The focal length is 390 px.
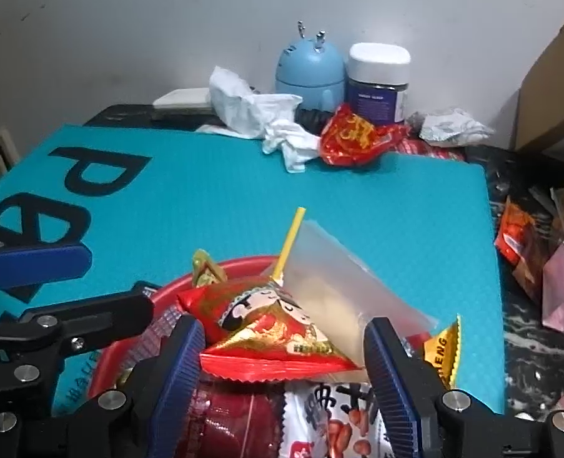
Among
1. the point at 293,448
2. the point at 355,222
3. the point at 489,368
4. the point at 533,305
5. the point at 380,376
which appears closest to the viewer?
the point at 380,376

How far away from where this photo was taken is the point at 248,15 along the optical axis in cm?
43.4

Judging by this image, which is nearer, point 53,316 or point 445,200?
point 53,316

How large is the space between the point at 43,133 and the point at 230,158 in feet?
1.945

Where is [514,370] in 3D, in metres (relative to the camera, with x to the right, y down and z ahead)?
(0.162, 0.100, 0.219)

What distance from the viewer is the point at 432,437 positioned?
0.221 feet

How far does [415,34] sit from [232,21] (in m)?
0.232

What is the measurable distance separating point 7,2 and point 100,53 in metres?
0.282

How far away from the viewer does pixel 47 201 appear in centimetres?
38.1

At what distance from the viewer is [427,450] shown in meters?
0.065

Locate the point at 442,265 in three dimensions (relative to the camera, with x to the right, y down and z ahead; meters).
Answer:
(0.125, 0.029, 0.280)

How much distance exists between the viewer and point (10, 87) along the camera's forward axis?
663 mm

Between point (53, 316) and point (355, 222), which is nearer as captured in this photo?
point (53, 316)

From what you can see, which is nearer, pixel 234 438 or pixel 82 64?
pixel 234 438

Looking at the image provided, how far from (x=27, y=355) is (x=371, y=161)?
35.6 centimetres

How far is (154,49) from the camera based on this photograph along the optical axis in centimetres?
50.7

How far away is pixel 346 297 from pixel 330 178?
22.1 cm

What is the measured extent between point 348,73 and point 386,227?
0.189 meters

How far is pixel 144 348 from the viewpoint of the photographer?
0.199 m

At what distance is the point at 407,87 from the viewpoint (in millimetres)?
429

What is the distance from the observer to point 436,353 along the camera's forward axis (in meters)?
0.148

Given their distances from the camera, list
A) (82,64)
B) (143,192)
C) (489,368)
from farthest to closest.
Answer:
1. (82,64)
2. (143,192)
3. (489,368)

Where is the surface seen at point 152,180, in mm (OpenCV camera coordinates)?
(-138, -52, 393)
